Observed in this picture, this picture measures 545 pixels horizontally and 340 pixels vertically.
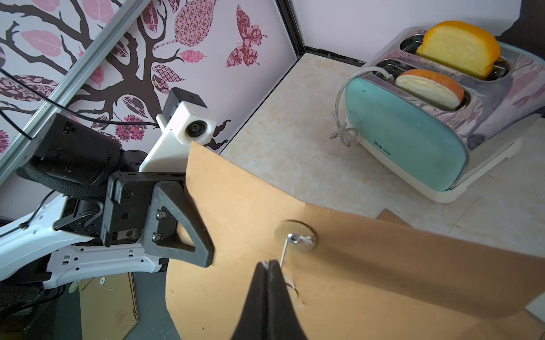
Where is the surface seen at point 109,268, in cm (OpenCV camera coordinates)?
(-33.4, 20.9, 40.8)

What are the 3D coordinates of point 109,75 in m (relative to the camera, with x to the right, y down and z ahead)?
(-0.419, -0.221, 0.511)

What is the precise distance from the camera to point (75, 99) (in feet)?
1.62

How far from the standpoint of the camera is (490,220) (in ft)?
1.12

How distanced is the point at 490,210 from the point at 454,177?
0.387 ft

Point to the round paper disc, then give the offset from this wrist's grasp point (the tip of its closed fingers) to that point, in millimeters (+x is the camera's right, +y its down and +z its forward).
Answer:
(295, 237), offset (16, -13, 11)

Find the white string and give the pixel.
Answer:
(283,253)

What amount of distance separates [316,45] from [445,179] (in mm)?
632

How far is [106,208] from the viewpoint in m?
0.17

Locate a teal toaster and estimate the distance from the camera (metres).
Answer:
[412, 138], 0.323 metres

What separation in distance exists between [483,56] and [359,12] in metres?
0.35

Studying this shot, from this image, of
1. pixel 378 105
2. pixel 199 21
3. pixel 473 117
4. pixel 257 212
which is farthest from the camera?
pixel 199 21

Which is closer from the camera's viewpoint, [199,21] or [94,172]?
[94,172]

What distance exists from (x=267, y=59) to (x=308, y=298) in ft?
2.63

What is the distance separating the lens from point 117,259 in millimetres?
417

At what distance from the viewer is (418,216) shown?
38.9 centimetres

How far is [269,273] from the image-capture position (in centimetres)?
8.3

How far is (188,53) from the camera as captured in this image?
23.47 inches

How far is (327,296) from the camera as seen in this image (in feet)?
0.34

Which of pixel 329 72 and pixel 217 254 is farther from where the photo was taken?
pixel 329 72
